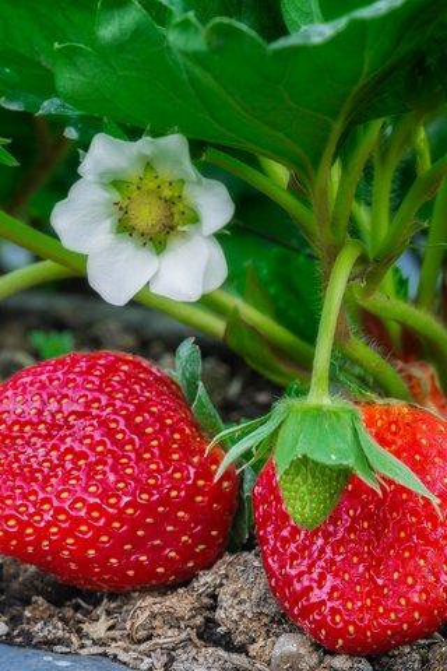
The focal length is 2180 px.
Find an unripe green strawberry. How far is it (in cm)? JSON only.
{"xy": [312, 489], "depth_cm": 30.0}
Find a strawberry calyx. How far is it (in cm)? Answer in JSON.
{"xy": [317, 455], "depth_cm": 29.3}
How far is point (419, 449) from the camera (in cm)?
32.0
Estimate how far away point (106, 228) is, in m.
0.330
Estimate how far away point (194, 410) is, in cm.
34.7
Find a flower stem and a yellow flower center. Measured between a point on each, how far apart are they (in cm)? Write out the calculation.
Flower stem: at (331, 322), depth ≈ 31.0 cm
Yellow flower center: at (152, 207), depth ≈ 32.7 cm
Difference across the image ≈ 3.1 cm
Depth difference = 32.7 - 31.0 = 1.7 cm
Straight-line distance = √(difference across the image² + depth difference²) = √(3.1² + 1.7²) = 3.5 cm
